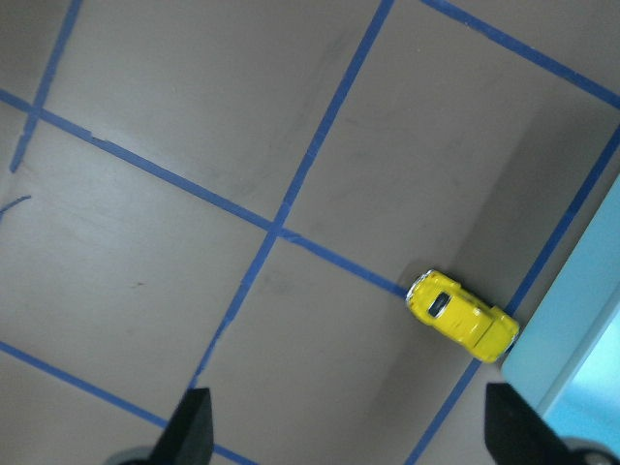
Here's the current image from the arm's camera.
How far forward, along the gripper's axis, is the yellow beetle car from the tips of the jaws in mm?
Looks like 242 mm.

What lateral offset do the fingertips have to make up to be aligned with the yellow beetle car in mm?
Maybe 140 mm to the right.

